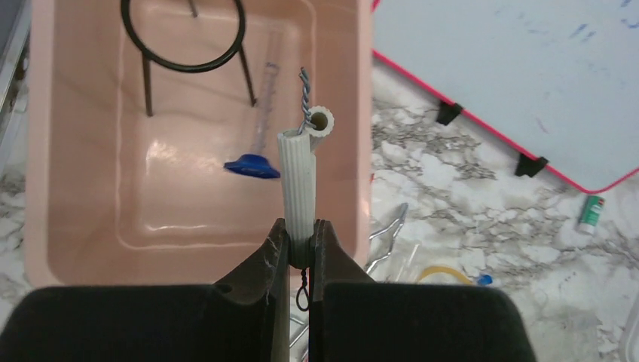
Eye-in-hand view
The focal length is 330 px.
dist the surface at (389, 114) to the surface at (422, 92) = 2.3 in.
the surface at (613, 161) camera range = 17.0 in.
the surface at (505, 247) → the surface at (512, 271) length = 1.4 in.
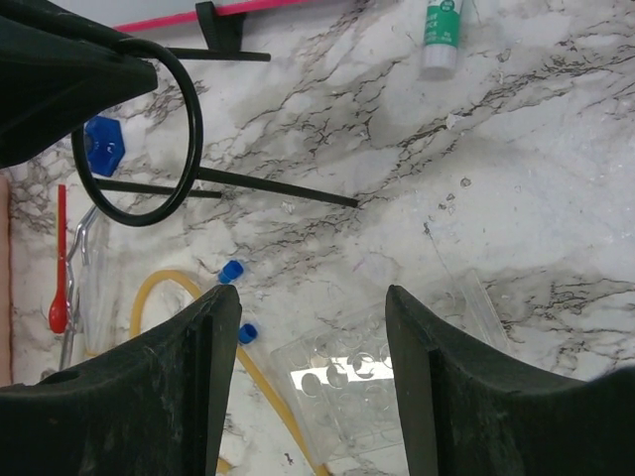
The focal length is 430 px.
dist the surface at (590, 39) to the surface at (589, 28) = 0.2 in.
the surface at (590, 39) camera range = 8.5 in.
the surface at (358, 101) → the surface at (451, 100) length = 2.3 in.
